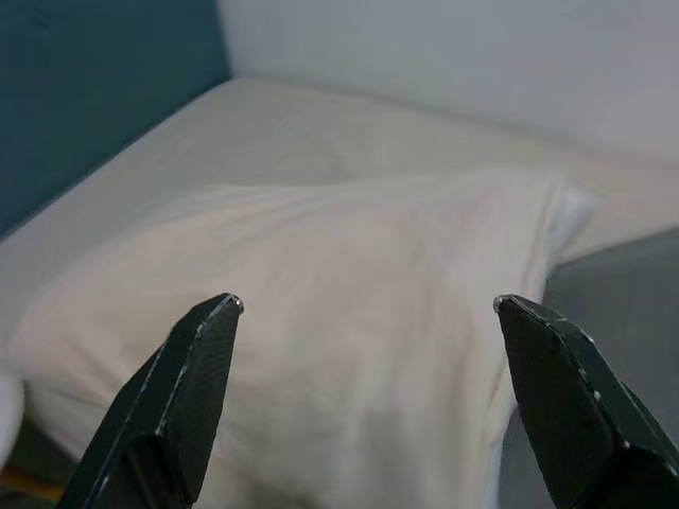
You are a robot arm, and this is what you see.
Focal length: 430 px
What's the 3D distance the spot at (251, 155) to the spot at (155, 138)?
23.6 centimetres.

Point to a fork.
No fork in this image.

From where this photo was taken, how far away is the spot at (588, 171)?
85.1 centimetres.

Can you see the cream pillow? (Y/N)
Y.

